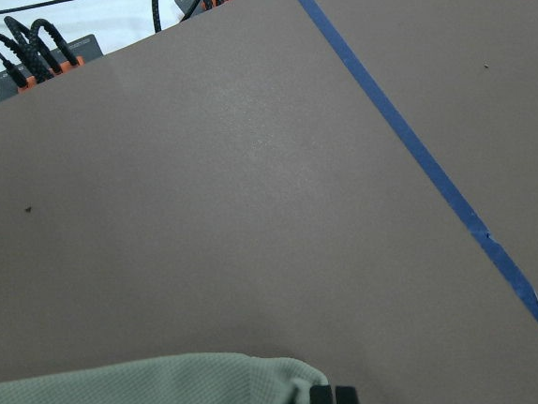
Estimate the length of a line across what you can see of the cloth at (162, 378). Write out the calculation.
True span ≈ 14.4 cm
Endpoints: (31, 378), (325, 378)
Span in pixels = 325 − 31 = 294 px
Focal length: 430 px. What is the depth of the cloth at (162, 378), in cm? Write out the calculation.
Depth = focal length × true span / span in pixels = 430 × 14.4 / 294 = 21.1 cm
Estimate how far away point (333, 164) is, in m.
0.261
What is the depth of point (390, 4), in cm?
31.0
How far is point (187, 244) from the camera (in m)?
0.241
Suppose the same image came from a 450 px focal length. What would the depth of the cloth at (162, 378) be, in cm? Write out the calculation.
Depth = focal length × true span / span in pixels = 450 × 14.4 / 294 = 22.0 cm
